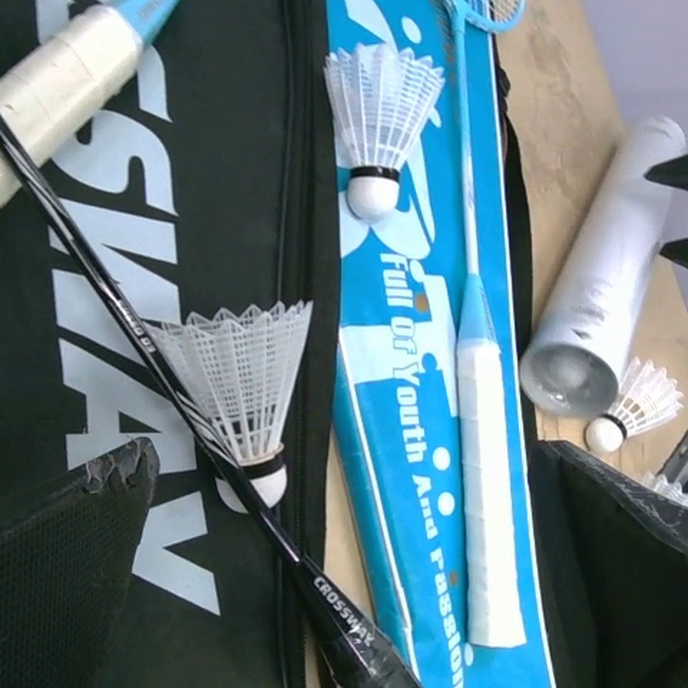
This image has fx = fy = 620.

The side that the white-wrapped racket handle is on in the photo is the right.
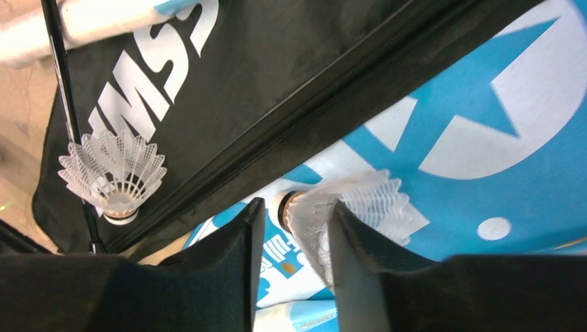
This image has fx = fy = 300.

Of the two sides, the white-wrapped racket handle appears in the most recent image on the left.
